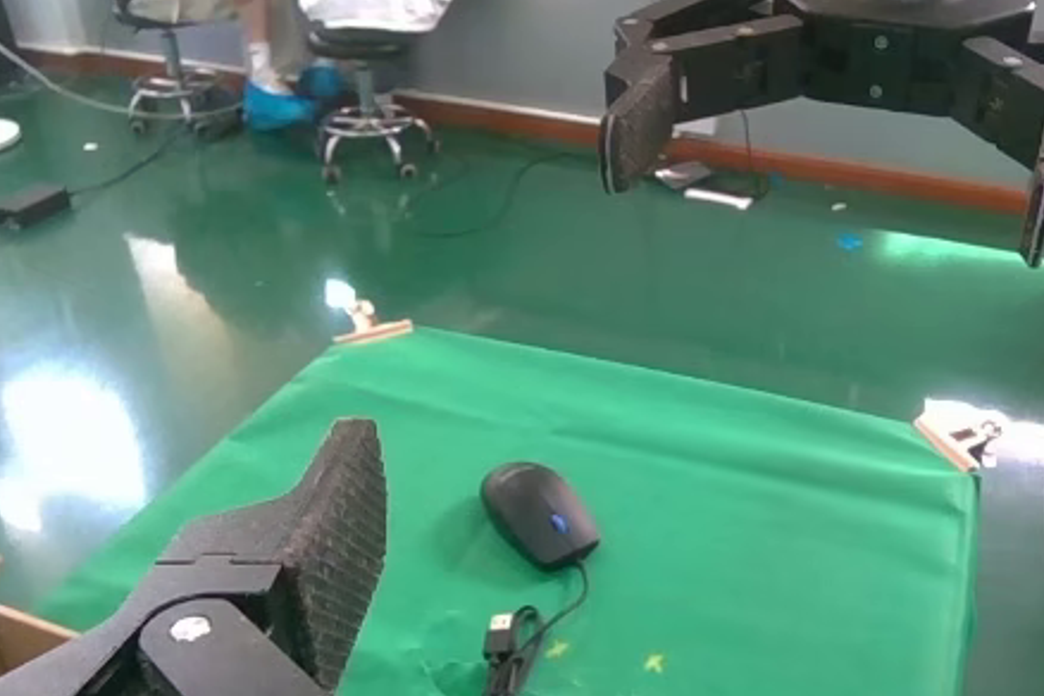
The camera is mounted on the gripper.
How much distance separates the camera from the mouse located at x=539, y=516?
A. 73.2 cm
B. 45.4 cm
A. 73.2 cm
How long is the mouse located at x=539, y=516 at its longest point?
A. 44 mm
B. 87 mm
B. 87 mm
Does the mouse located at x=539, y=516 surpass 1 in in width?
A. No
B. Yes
B. Yes
